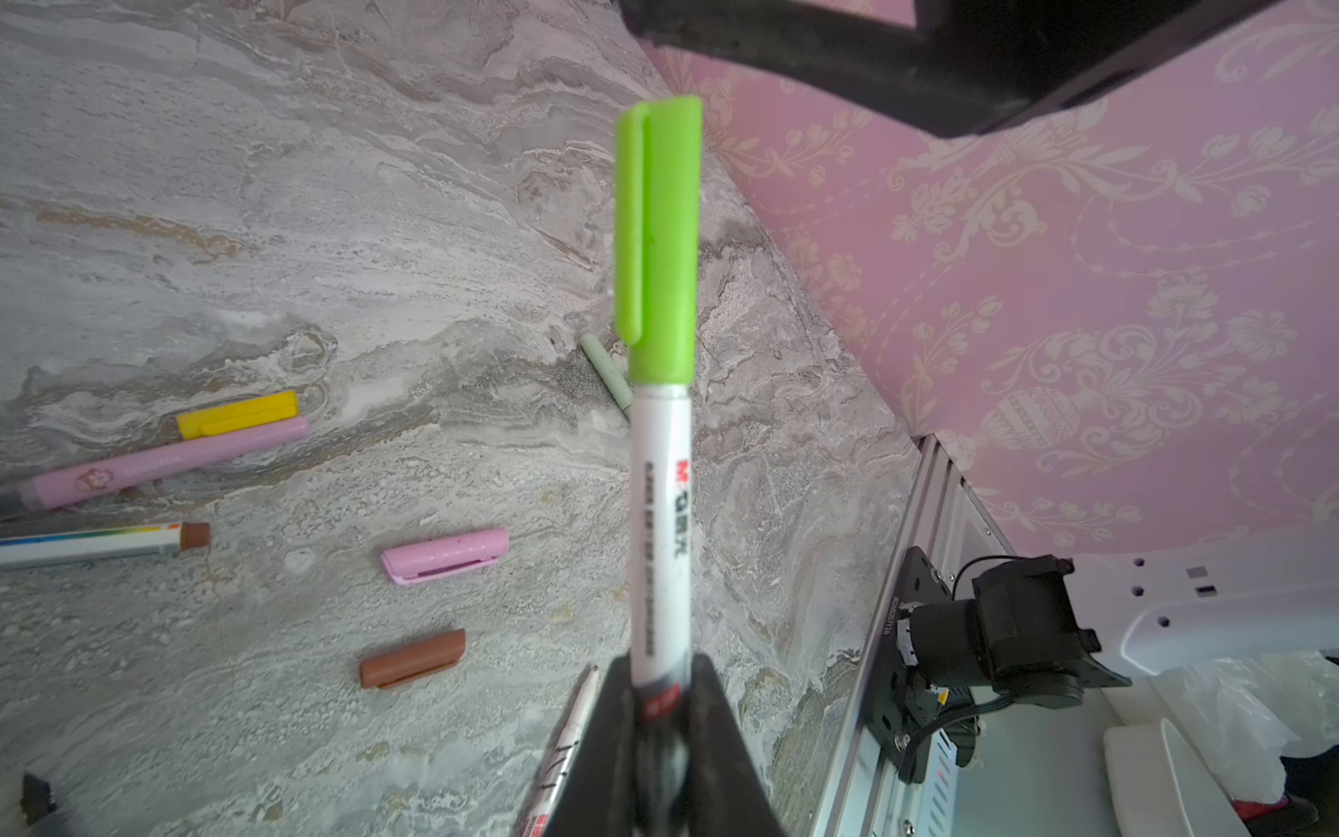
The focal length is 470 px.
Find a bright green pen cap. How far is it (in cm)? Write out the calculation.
Position in the image: (657, 155)
Opposite edges: (615, 238), (697, 241)
Span in the image = sqrt((697 - 615)^2 + (241 - 238)^2) = 82 px
True span ≈ 1.2 cm
Distance = focal length * true span / span in the image = 470 * 1.2 / 82 = 6.9 cm
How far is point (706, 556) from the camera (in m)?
0.34
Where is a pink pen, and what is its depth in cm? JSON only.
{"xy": [202, 448], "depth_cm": 19.5}
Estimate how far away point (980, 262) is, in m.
0.55
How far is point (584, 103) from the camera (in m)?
0.47
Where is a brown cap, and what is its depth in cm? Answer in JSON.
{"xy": [439, 652], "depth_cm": 21.5}
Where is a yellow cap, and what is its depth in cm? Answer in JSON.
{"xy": [272, 408], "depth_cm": 21.4}
